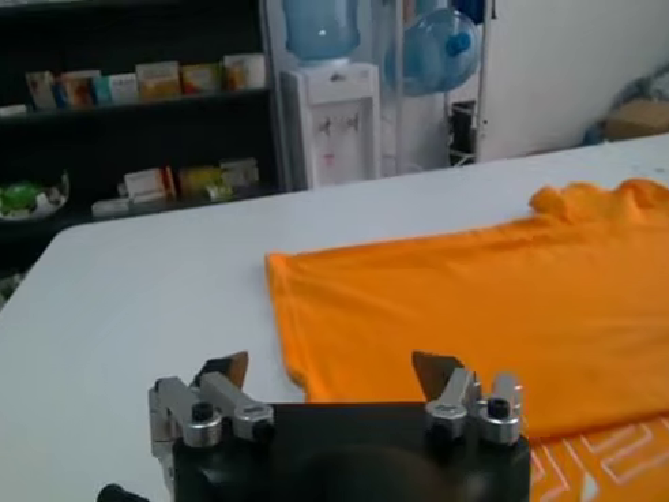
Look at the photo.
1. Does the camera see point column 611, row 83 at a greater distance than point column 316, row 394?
yep
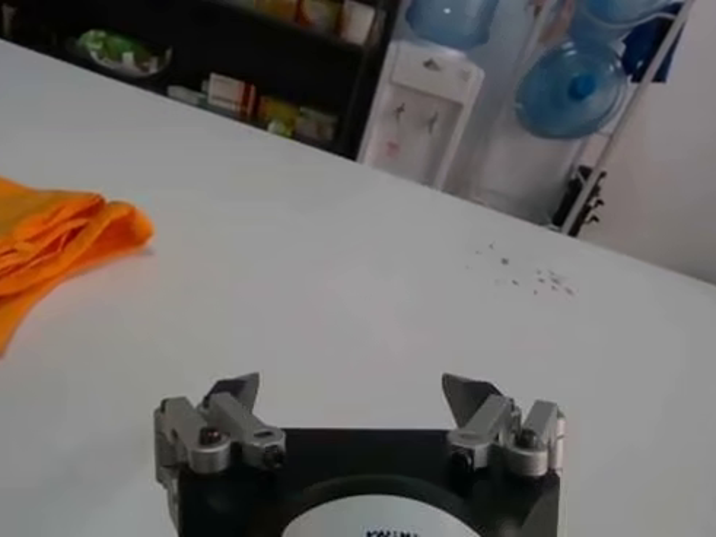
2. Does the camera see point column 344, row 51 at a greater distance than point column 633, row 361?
yep
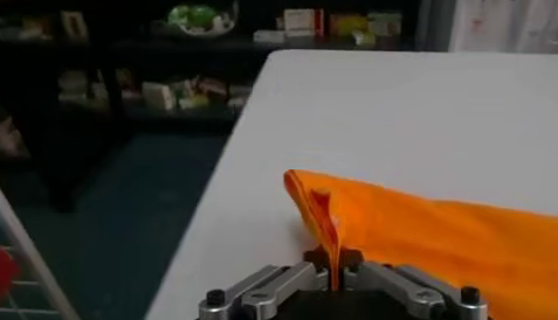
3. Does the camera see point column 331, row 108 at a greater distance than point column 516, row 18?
nope
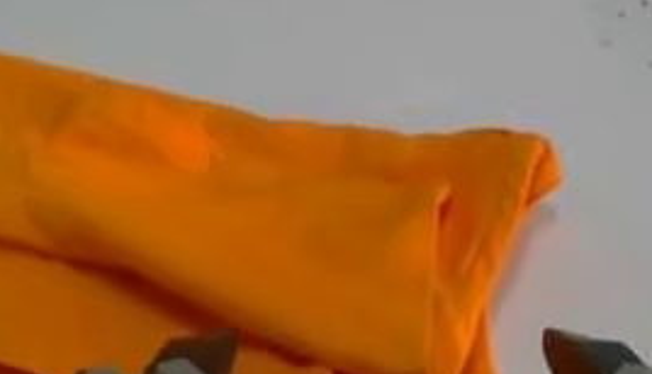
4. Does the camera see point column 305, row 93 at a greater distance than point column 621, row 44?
nope
